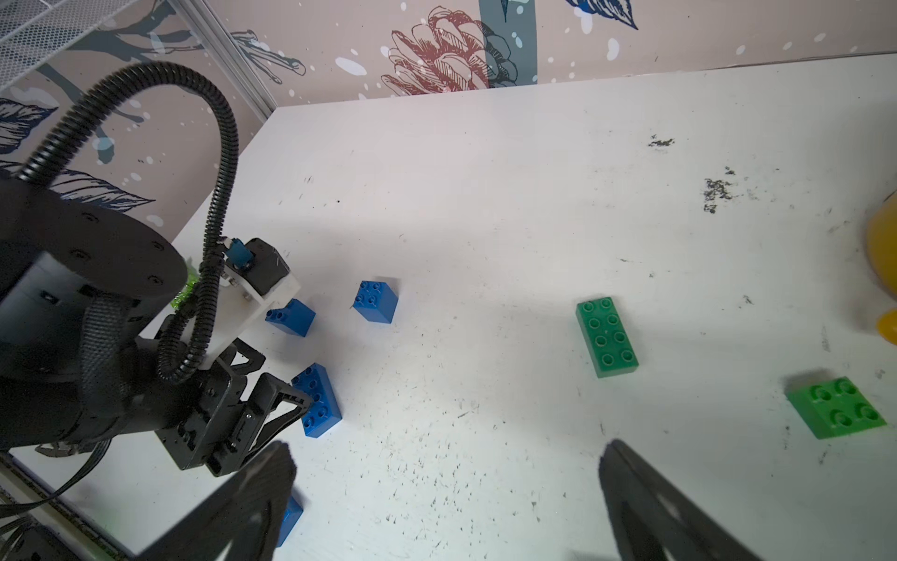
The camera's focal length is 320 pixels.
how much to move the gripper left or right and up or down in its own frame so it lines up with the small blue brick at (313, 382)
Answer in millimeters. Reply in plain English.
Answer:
The gripper should go 144 mm left and 156 mm down.
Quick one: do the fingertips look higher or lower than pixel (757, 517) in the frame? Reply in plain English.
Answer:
The fingertips are higher in the frame.
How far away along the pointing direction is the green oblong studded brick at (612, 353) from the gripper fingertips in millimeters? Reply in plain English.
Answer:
It's 158 mm.
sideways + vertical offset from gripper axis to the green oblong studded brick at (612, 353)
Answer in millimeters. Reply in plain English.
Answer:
Shift 144 mm right and 92 mm down.
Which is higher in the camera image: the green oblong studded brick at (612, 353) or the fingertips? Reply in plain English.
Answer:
The green oblong studded brick at (612, 353) is higher in the camera image.
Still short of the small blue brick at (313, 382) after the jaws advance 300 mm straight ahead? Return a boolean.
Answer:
False
